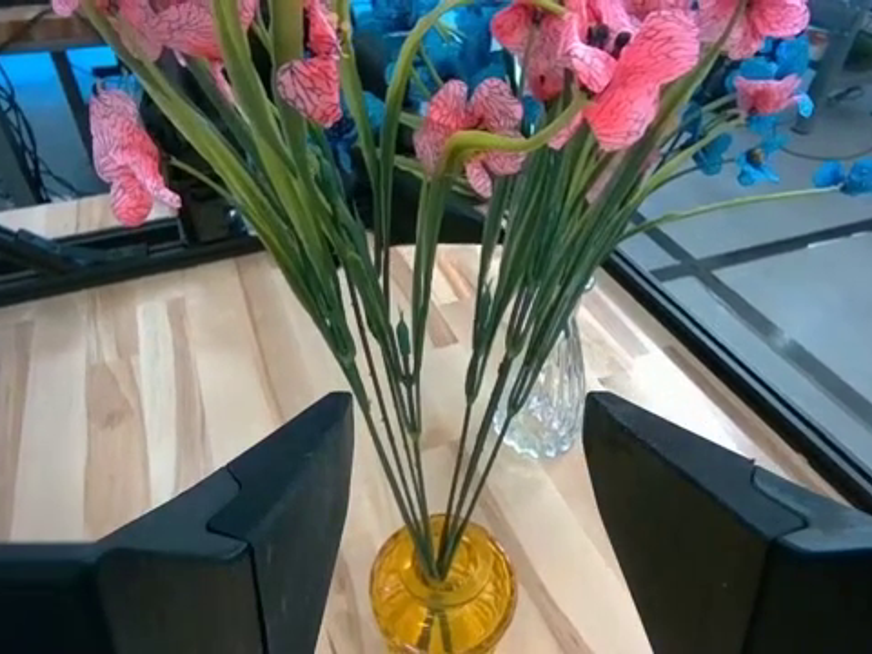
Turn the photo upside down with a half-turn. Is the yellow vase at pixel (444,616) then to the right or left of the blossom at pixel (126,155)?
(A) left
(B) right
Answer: A
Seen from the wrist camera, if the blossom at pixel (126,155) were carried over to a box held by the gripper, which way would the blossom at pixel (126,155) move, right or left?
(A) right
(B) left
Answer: A
